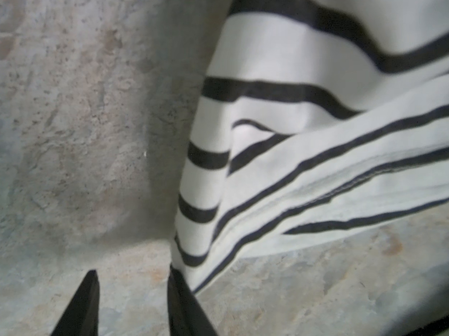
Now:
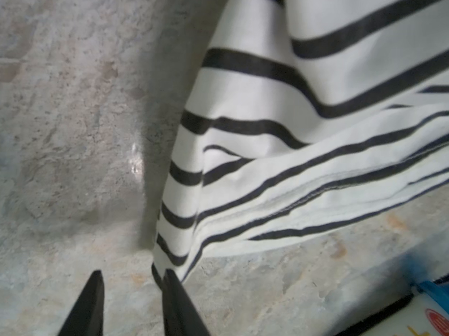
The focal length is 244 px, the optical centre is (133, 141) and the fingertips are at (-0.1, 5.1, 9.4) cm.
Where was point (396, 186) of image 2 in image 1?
out of view
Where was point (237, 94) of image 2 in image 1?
[275, 47]
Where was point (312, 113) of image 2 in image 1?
[370, 69]
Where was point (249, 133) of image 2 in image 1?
[288, 100]
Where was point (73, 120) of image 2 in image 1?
[75, 100]
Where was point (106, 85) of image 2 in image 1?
[110, 58]
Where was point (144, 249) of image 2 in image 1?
[161, 243]
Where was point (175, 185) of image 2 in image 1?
[193, 170]
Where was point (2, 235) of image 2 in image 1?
[9, 226]
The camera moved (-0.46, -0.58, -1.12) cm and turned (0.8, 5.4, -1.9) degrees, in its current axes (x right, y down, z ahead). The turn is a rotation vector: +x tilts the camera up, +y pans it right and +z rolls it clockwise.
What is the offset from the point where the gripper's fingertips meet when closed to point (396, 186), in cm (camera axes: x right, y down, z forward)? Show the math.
Match in image 1: out of view, so can't triangulate
Depth by eye ≈ 14.6 cm
Right of the camera ≈ 15.9 cm
Down from the camera ≈ 2.5 cm
From the fingertips = (right, down, depth) − fingertips = (15.9, 2.5, 14.6) − (-0.1, 5.1, 9.4) = (16.0, -2.6, 5.2) cm
Would closing now pinch that exact spot? no
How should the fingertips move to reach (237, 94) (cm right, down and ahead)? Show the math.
Match in image 1: (275, 47)
Lens distortion: small
Without the rotation = (275, 47) rotated by (-0.8, -5.4, 1.9) degrees = (248, 59)
Parallax in y = 59 − 94 = -35 px
Pixels from centre = 59 − 141 = -82 px
Depth = (focal length × move down − pixels from centre × move ahead) / parallax = (244 × (-0.58) − (-82) × (-1.12)) / (-35) = (-141.52 − 91.84) / (-35) = -233.36 / (-35) = 6.7 cm
Right of the camera = (x − centre x) × depth / focal length = (237 − 133) × 6.7 / 244 = 2.9 cm
Down from the camera = (y − centre y) × depth / focal length = (94 − 141) × 6.7 / 244 = -1.3 cm
From the fingertips = (right, down, depth) − fingertips = (2.9, -1.3, 6.7) − (-0.1, 5.1, 9.4) = (3.0, -6.4, -2.7) cm
Would closing now pinch that exact spot? no
